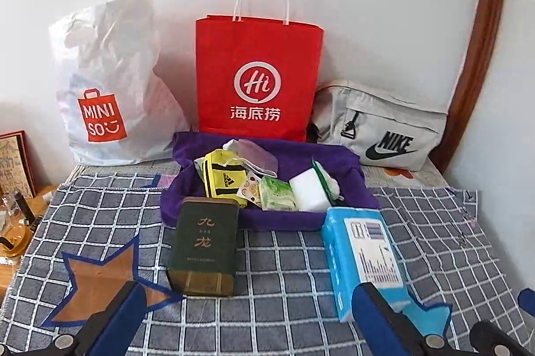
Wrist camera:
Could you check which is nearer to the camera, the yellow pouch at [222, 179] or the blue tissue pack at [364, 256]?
Looks like the blue tissue pack.
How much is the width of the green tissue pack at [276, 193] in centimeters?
5.7 centimeters or so.
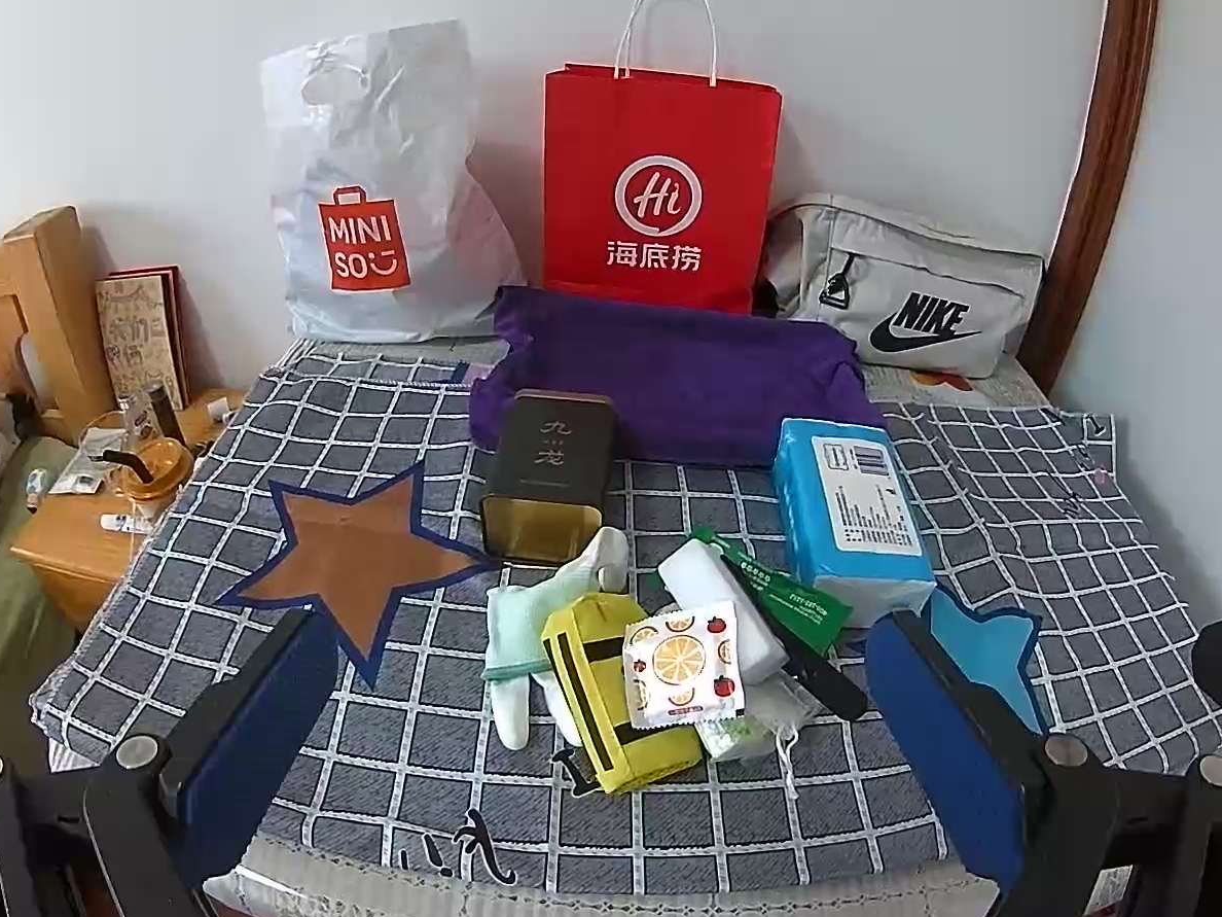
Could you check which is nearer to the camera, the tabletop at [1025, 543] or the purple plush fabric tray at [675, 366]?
Looks like the tabletop.
